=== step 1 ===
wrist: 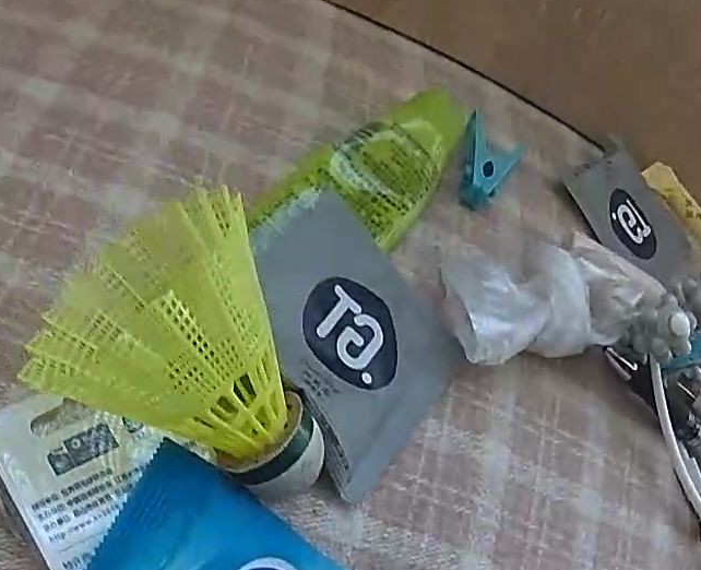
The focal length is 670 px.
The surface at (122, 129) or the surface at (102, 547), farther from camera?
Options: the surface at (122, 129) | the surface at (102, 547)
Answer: the surface at (122, 129)
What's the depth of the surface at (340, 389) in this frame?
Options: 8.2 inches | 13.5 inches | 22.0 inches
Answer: 8.2 inches
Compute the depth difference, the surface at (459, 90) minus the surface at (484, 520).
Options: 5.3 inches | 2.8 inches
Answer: 5.3 inches
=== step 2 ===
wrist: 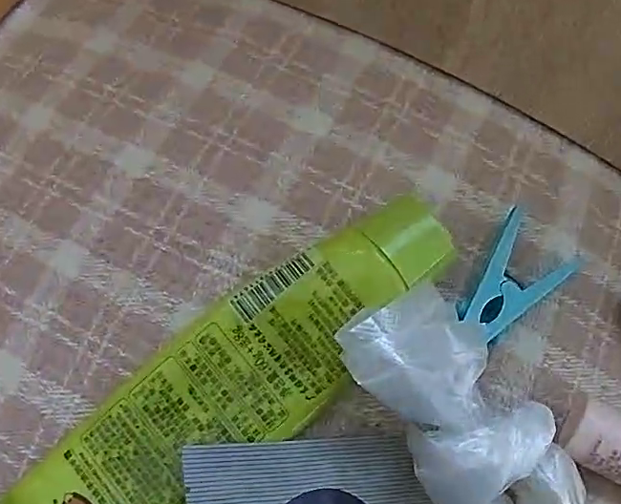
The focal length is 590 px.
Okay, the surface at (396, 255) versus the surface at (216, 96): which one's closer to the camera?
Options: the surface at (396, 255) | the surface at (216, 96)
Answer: the surface at (396, 255)
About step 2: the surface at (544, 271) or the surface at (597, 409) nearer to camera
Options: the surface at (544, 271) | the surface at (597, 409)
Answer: the surface at (597, 409)
